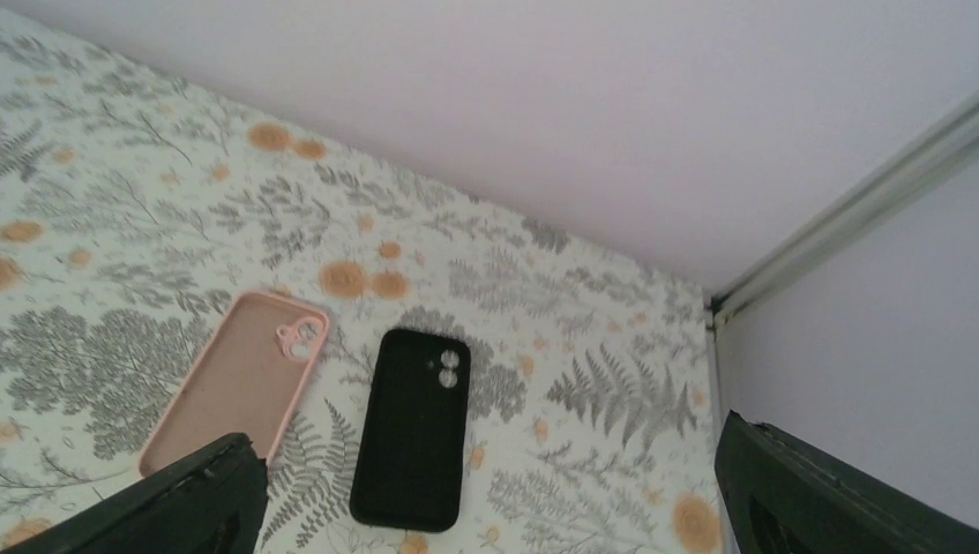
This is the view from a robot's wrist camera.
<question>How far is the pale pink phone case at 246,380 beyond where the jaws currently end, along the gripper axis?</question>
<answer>21.8 cm.</answer>
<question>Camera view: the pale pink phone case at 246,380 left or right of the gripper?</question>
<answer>Left.</answer>
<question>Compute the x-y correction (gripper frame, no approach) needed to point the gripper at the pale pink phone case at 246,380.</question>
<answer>18.7 cm to the left / 14.8 cm down.</answer>
